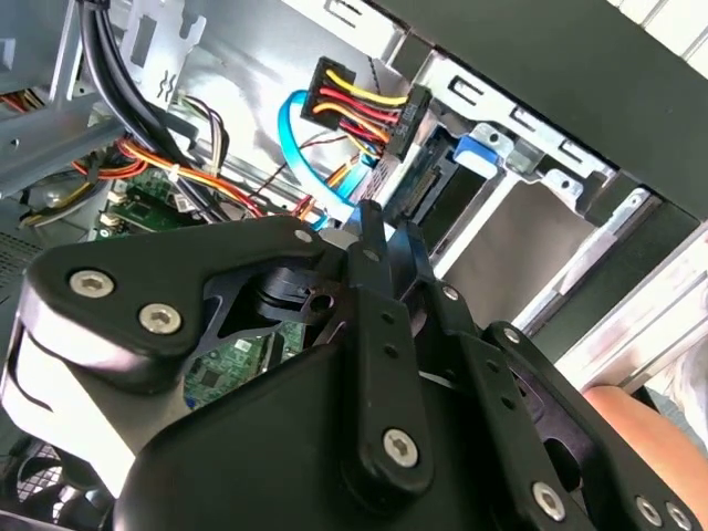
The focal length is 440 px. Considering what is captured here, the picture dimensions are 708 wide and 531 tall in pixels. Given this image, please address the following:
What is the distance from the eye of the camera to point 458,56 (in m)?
0.14

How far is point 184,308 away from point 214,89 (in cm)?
27.8

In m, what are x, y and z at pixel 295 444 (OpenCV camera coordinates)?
(-0.009, 0.027, 0.066)

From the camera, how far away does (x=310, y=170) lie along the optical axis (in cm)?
16.8

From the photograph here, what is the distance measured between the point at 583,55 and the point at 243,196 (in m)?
0.18

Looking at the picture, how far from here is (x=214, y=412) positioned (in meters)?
0.07

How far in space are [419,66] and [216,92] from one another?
0.21 m

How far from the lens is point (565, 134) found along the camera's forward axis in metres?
0.15

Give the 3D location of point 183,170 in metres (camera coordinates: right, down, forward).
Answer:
(-0.091, -0.049, 0.232)

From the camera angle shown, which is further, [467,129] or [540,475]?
[467,129]

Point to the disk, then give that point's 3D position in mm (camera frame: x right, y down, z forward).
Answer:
[441, 183], at (37, -33, 181)

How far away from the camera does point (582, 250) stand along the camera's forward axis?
0.587ft

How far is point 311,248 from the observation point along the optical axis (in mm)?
114

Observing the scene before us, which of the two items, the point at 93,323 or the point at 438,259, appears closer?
the point at 93,323

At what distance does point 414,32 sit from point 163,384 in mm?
123

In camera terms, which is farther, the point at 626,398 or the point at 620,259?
the point at 626,398

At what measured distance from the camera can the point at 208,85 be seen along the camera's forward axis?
0.31m

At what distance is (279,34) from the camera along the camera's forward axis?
0.949ft
